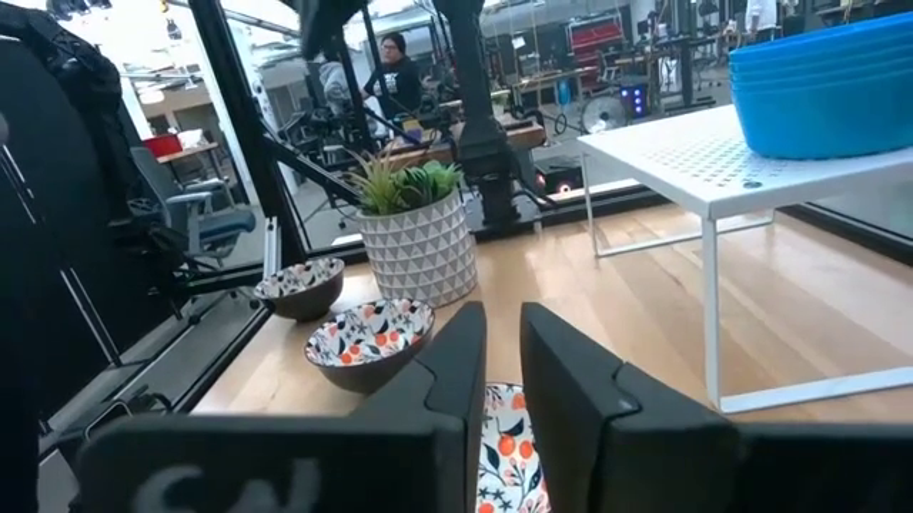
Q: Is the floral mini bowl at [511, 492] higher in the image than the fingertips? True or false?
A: False.
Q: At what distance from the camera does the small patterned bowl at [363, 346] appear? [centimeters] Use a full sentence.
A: The z-distance from the camera to the small patterned bowl at [363, 346] is 47.7cm.
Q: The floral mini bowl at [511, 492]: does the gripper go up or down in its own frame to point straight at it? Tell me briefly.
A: Shift down.
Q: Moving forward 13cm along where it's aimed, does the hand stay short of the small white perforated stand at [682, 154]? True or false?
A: true
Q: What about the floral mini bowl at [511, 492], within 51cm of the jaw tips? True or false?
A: true
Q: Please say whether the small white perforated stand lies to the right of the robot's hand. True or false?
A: true
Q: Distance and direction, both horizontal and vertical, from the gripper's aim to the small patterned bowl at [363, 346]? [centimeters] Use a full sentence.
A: To face the small patterned bowl at [363, 346] head-on, the hand should translate 10.9cm left and 19.6cm down.
